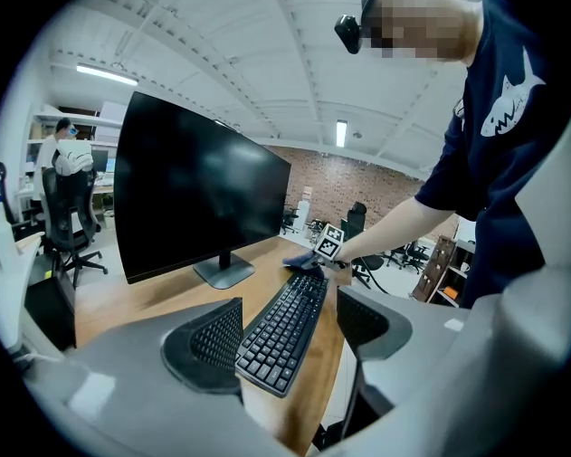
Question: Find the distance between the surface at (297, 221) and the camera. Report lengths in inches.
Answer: From where the picture was taken, the surface at (297, 221) is about 162.4 inches away.

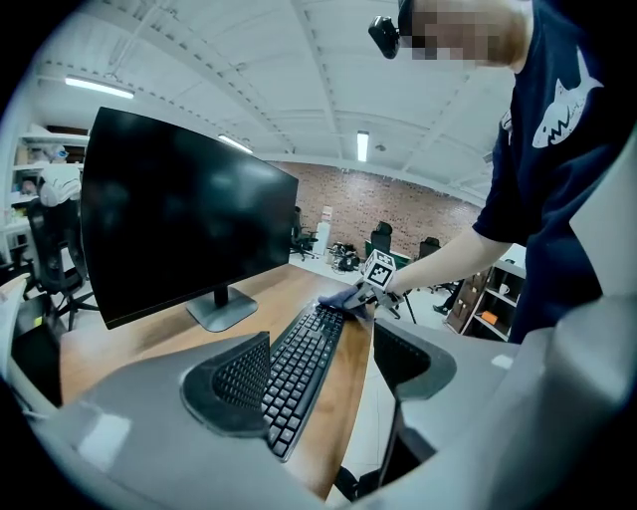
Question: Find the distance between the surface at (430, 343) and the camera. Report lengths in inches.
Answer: From where the picture was taken, the surface at (430, 343) is about 2.4 inches away.

